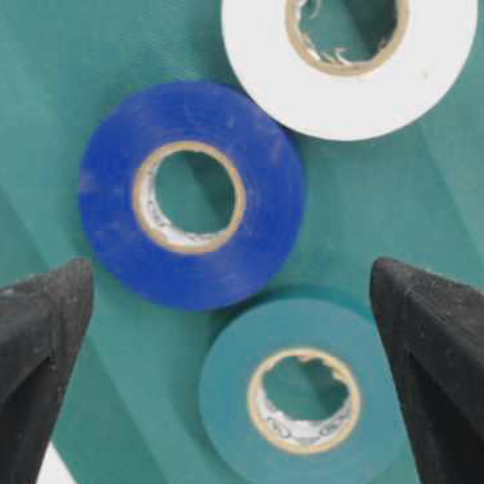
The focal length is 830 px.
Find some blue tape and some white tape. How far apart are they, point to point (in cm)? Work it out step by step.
Blue tape: at (206, 113), depth ≈ 26.4 cm
White tape: at (332, 100), depth ≈ 25.7 cm
Offset across the image ≈ 3.9 cm
Depth offset = 26.4 − 25.7 = 0.7 cm
Distance = √(offset across the image² + depth offset²) = √(3.9² + 0.7²) = 4.0 cm
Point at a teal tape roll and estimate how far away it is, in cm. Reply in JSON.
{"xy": [332, 455], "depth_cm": 28.0}
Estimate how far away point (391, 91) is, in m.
0.253
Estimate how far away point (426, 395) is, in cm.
13.9
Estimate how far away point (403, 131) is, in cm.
27.3
